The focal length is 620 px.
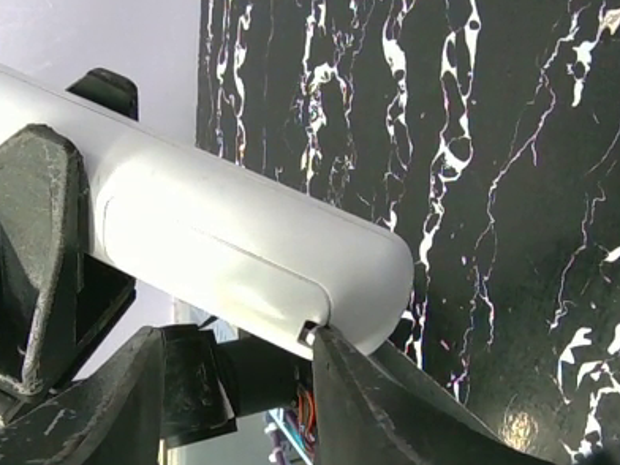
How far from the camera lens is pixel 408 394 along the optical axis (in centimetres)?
10.2

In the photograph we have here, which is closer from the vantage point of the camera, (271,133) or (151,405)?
(151,405)

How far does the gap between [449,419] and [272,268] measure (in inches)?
2.47

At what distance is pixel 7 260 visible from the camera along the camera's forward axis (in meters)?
0.16

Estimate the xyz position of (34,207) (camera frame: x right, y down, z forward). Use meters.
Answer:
(-0.068, -0.006, 0.148)

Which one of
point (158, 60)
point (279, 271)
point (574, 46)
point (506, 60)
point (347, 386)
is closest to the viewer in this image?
point (347, 386)

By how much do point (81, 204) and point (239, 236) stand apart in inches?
1.62

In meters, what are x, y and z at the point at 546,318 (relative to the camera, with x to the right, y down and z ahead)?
(0.112, 0.041, 0.304)

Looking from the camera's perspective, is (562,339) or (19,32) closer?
(562,339)

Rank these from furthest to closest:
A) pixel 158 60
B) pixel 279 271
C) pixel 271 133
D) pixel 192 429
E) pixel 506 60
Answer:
pixel 158 60 → pixel 271 133 → pixel 192 429 → pixel 506 60 → pixel 279 271

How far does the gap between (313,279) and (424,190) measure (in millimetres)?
238

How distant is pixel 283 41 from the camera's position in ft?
1.61

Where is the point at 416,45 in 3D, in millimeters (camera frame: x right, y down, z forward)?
(59, -106, 363)

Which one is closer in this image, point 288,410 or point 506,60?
point 506,60

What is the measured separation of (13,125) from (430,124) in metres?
0.26

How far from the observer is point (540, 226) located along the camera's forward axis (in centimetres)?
30.3

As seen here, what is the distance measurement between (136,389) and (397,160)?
0.30 m

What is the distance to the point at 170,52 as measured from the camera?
2.162ft

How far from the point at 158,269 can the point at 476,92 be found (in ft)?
0.75

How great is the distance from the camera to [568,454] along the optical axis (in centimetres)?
30.0

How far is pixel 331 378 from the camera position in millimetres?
120

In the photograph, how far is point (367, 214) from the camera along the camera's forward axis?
1.381 feet

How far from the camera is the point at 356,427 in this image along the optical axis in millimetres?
93
